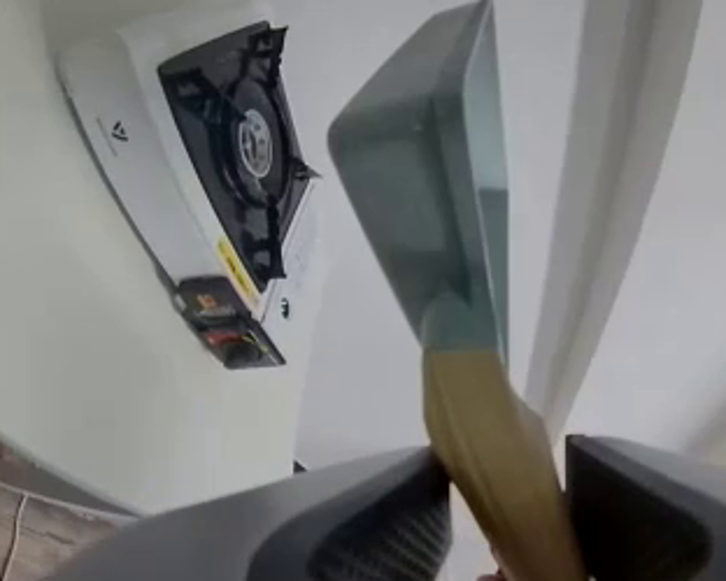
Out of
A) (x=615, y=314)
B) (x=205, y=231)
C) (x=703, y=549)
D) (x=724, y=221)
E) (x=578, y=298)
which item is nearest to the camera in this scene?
(x=703, y=549)

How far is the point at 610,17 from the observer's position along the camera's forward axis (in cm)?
44.8

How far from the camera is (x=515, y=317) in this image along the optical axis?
1.070 metres

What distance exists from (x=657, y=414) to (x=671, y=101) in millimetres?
1719

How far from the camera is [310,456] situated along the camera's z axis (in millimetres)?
1929

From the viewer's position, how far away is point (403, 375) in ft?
4.391

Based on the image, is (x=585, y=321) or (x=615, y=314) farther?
(x=585, y=321)

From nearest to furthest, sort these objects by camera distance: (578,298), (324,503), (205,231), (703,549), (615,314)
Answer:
(703,549) < (324,503) < (205,231) < (615,314) < (578,298)

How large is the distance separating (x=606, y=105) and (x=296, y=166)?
65.4 cm

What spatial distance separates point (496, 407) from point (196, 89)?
28.6 cm

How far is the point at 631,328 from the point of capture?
2.813ft

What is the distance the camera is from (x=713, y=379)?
1134mm

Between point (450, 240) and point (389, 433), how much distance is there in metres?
1.768

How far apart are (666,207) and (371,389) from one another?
120.3 centimetres

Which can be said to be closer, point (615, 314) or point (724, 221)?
point (724, 221)

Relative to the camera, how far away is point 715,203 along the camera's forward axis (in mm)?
529

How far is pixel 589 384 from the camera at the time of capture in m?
1.086

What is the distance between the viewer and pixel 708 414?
1.470 metres

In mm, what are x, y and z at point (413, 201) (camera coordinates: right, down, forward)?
(13, -25, 95)

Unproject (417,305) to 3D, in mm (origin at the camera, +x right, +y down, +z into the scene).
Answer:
(17, 5, 110)

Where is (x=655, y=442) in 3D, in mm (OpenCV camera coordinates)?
(1871, 1100, 1707)

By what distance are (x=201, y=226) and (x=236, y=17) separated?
0.673 ft

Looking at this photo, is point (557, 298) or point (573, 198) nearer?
point (573, 198)
